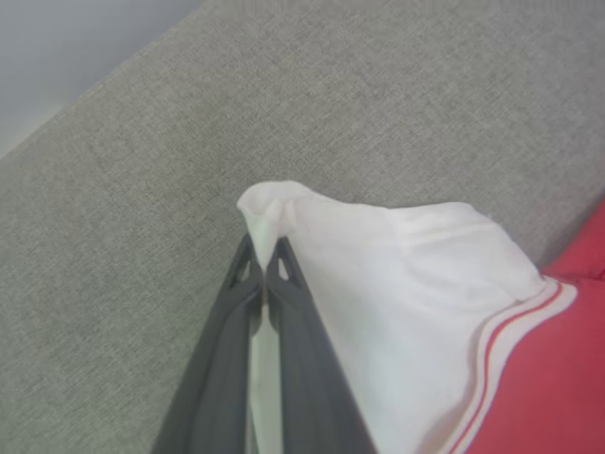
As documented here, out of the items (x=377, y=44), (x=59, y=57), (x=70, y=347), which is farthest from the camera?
(x=59, y=57)

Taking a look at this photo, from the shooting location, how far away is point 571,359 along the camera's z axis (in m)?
0.148

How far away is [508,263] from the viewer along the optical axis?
149 millimetres

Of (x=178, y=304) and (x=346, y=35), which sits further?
(x=346, y=35)

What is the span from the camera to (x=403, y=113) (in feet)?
0.513

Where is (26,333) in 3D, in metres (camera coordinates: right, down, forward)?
(-0.131, 0.051, 0.136)

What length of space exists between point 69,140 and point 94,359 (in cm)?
11.1

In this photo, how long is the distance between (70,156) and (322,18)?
0.153m

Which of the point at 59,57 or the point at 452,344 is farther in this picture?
the point at 59,57

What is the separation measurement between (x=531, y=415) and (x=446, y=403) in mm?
40

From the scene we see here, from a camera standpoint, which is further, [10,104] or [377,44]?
[10,104]

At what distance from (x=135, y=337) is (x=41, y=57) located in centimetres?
24.4

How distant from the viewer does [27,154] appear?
0.151m

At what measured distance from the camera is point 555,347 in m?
0.148

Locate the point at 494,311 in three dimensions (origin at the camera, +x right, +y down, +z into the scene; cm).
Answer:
(8.7, 3.8, 14.5)

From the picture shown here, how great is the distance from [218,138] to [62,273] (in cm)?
10.0

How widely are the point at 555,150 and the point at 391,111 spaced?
3.38 inches

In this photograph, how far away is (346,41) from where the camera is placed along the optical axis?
16.1 cm

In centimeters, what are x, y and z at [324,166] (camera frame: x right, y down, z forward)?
(1.1, -3.0, 15.1)

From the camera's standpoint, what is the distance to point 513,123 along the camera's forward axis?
6.28 inches

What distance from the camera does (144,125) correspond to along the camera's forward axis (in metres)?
0.151

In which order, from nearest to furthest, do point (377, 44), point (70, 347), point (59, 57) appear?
point (70, 347) → point (377, 44) → point (59, 57)

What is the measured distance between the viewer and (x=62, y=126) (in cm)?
15.3
